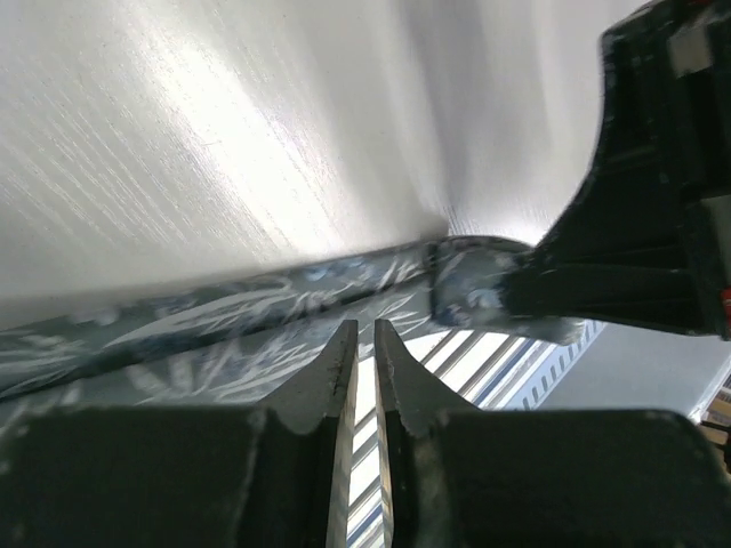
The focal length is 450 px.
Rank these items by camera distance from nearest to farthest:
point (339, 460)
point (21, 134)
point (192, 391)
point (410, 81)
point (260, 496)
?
point (260, 496) < point (339, 460) < point (21, 134) < point (192, 391) < point (410, 81)

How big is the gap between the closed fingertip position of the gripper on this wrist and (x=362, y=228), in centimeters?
5.3

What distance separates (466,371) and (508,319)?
87mm

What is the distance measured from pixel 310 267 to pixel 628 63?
0.392ft

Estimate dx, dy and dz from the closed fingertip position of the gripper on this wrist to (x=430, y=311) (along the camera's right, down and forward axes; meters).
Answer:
(0.029, -0.001, 0.058)

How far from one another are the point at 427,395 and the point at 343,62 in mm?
128

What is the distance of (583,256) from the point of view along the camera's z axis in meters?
0.160

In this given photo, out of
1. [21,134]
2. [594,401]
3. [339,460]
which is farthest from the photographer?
[594,401]

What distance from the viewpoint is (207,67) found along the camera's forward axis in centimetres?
13.6

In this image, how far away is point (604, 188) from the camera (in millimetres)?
140

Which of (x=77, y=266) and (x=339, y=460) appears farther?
(x=77, y=266)

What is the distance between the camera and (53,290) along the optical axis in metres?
0.128

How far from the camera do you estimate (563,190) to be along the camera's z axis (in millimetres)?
274

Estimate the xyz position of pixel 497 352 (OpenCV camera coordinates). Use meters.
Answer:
(0.080, 0.050, 0.283)

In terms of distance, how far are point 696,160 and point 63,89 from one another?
170 mm

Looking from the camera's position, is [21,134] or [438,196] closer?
[21,134]

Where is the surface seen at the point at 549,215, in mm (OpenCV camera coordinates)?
(110, -37, 272)

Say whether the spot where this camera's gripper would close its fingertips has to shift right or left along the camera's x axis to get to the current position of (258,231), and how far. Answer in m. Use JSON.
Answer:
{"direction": "left", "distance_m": 0.039}

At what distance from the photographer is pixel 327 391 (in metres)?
0.087

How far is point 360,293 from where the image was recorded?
0.594 ft

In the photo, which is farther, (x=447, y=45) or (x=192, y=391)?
(x=447, y=45)

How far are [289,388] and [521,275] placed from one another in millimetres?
125

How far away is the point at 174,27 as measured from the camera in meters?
0.128

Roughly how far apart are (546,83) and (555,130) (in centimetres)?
2.8

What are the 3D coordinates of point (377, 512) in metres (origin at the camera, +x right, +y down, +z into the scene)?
(0.003, 0.131, 0.241)

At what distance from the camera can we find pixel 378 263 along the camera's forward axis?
18.7 centimetres

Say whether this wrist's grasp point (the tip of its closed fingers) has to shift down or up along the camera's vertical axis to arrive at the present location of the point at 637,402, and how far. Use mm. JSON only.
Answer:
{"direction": "down", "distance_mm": 119}
